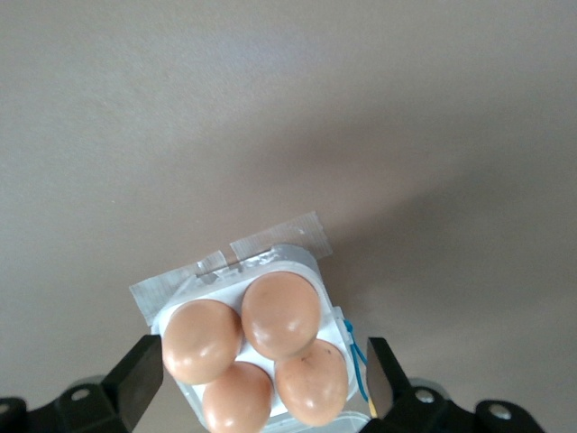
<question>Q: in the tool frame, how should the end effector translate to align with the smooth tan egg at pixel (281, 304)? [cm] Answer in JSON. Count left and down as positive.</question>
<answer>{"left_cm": -0.6, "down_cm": -1.6}</answer>
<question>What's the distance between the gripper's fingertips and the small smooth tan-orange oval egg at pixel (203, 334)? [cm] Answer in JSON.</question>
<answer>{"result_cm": 3.7}</answer>
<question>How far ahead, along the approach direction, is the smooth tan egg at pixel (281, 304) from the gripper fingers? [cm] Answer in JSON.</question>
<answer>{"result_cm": 1.0}</answer>
